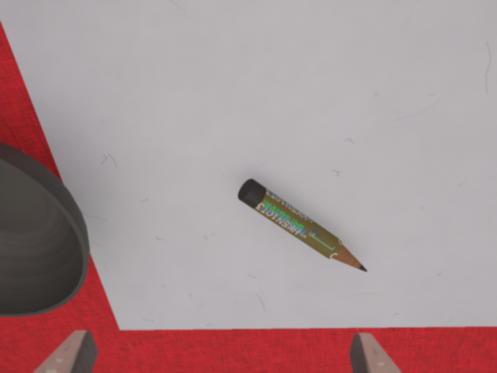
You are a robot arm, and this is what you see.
If the hand keeps moving straight where it points, how far until the fingertips are level with the marker? I need it in millimetres. Leave out the unit. 118
Is pixel (317, 365) leftward or rightward of the gripper? right
Tell me whether the jaws would still fall short of pixel (344, 192) once pushed 83 mm along their axis. (yes/no) Yes.
How much lateral travel brings the tool tip in line with pixel (330, 19)? I need it in millimetres. 47 right
Along the gripper's pointing direction, would pixel (330, 19) lie beyond a 100 mm advance? (yes/no) Yes.
